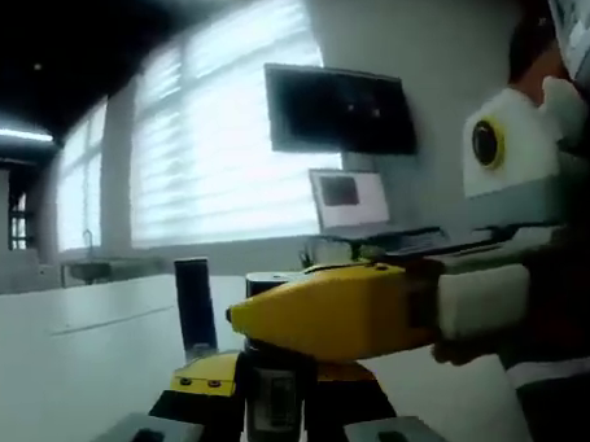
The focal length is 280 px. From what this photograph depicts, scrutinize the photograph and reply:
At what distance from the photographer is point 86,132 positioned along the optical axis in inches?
99.04

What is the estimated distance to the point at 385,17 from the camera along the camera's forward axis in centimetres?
116.5

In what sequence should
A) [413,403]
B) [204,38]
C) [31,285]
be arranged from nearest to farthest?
[413,403] < [31,285] < [204,38]

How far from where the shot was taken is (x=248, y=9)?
157.9 centimetres

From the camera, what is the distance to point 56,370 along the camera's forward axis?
0.220 meters

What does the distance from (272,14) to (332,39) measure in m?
0.548

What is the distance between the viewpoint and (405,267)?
79 millimetres

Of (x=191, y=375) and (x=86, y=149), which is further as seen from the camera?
(x=86, y=149)

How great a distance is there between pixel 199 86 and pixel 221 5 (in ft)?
2.669

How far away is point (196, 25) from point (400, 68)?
5.668 ft

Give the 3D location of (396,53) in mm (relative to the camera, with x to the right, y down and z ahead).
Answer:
(537, -848, 1151)

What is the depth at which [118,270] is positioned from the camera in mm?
1954

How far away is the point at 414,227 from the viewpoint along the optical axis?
1123 millimetres

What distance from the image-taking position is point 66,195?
2.661 meters

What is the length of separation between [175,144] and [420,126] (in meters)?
1.591

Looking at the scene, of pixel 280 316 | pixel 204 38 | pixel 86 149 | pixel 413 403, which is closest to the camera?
pixel 280 316

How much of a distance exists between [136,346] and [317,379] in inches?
14.71

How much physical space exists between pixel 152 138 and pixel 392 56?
1.817 metres

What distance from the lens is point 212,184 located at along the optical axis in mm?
1655

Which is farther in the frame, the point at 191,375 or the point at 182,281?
the point at 182,281

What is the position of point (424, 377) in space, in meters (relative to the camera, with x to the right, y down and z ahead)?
(0.123, 0.139, 0.202)

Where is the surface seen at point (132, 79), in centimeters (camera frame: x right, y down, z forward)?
(-156.4, -145.6, 214.6)

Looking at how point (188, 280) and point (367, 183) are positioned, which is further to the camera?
point (367, 183)
